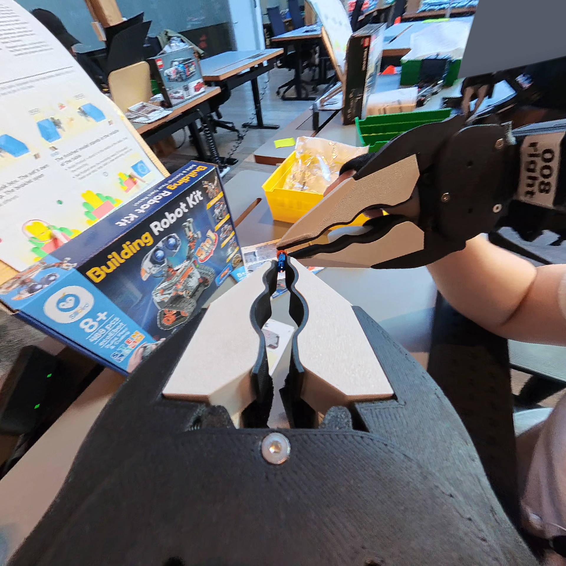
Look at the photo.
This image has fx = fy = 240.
farther of the green bin located at (398, 122) and the white printed board located at (46, 137): the green bin
point-to-point distance the spot at pixel (293, 124)–the green bin located at (398, 122): 50 cm
the spot at pixel (293, 124) distance from viewpoint: 108 cm
camera range to the spot at pixel (133, 2): 330 cm
dist the white printed board located at (46, 137) to the spot at pixel (133, 2): 506 cm
viewer distance to the yellow bin located at (284, 199): 58 cm
the spot at pixel (177, 450) observed depth: 5 cm
estimated 3D distance, the spot at pixel (432, 131) to the yellow bin located at (284, 199): 46 cm
